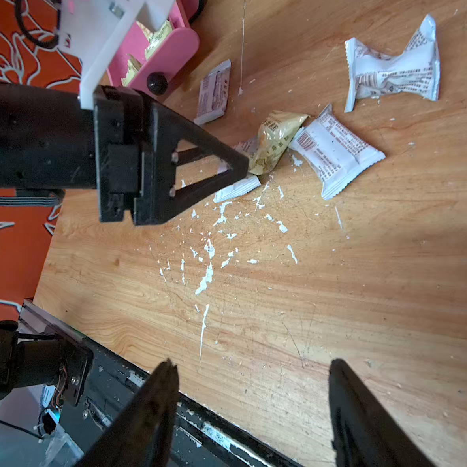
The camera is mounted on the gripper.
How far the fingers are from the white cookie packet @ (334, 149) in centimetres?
18.3 centimetres
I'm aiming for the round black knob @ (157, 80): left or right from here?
left
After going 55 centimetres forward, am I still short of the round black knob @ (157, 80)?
no
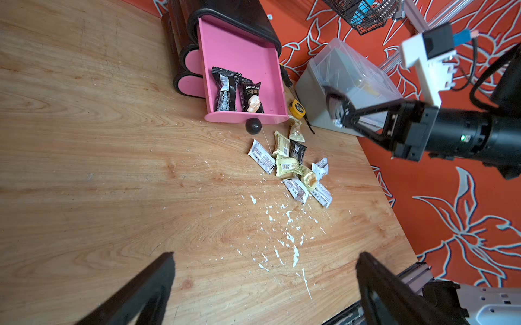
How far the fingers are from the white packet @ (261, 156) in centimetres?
34.1 centimetres
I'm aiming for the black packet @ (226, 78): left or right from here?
left
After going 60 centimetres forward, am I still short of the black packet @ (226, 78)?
no
